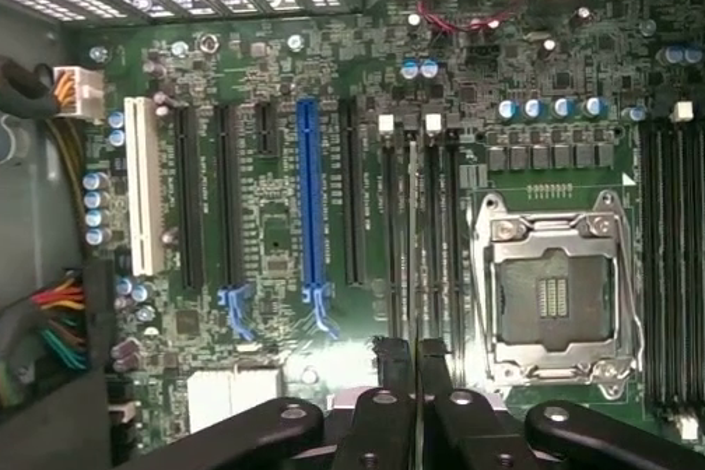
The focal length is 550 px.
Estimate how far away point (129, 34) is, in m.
0.277
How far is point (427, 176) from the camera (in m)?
0.273
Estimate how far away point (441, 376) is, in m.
0.127
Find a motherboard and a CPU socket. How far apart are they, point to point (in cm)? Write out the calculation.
Motherboard: pixel (314, 188), depth ≈ 26.6 cm
CPU socket: pixel (556, 319), depth ≈ 27.0 cm
Gap across the image ≈ 13.5 cm
Depth gap = 27.0 − 26.6 = 0.4 cm
Straight-line distance = √(gap across the image² + depth gap²) = √(13.5² + 0.4²) = 13.5 cm
